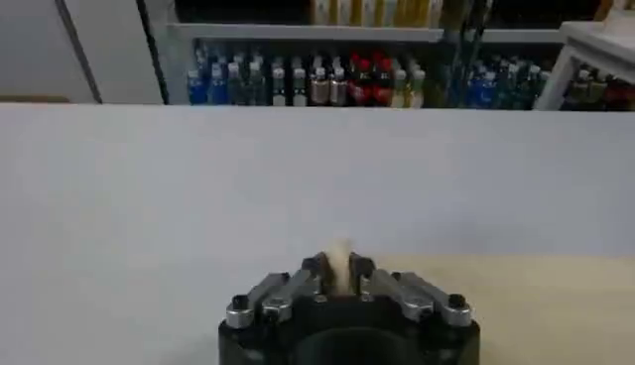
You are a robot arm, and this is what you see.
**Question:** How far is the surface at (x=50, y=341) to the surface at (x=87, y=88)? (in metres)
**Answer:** 1.987

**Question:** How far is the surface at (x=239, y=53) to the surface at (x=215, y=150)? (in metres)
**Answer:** 0.895

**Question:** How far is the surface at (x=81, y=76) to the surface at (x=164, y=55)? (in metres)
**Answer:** 1.004

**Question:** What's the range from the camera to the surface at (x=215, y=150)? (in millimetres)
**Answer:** 313

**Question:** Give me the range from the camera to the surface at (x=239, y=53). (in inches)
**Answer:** 42.9

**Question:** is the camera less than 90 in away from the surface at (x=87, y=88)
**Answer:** Yep

